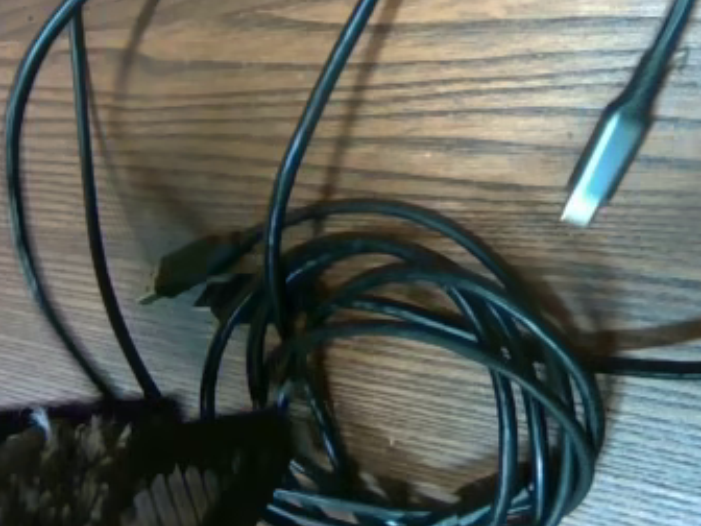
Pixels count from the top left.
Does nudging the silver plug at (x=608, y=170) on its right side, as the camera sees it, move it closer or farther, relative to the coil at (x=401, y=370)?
closer
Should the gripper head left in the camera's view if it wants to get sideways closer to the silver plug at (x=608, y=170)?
no
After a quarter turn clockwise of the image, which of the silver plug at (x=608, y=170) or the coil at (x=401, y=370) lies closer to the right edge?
the silver plug
